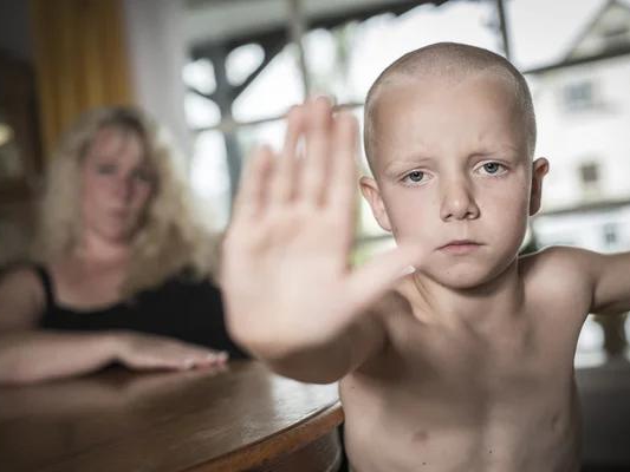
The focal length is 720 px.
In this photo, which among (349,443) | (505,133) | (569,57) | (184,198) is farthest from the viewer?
(569,57)

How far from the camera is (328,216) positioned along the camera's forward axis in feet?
1.93

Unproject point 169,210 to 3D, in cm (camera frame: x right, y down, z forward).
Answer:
(-50, -9, 249)

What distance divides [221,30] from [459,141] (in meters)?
3.75

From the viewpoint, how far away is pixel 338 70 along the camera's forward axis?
3718 mm

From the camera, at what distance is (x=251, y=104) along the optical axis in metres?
4.04

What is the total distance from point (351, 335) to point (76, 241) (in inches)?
80.6

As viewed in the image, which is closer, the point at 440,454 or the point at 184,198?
the point at 440,454

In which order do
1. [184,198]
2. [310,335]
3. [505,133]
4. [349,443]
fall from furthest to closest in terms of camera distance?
[184,198], [349,443], [505,133], [310,335]

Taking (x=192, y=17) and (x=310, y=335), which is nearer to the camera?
(x=310, y=335)

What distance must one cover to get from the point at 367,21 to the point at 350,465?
10.4 feet

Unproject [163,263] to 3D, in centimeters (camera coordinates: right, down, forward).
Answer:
(-50, 9, 239)

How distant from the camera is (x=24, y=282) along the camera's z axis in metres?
2.23

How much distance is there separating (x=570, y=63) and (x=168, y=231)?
6.51 ft

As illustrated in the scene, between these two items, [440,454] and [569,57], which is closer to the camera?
[440,454]

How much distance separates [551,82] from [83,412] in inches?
105

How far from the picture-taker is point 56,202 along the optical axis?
8.40ft

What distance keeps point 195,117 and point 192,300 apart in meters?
1.95

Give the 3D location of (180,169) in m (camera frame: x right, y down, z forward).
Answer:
(-0.49, -0.24, 2.61)

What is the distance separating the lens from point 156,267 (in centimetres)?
236

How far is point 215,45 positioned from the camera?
14.0 ft

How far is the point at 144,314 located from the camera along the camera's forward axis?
2.30 meters

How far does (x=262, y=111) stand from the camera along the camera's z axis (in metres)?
4.00
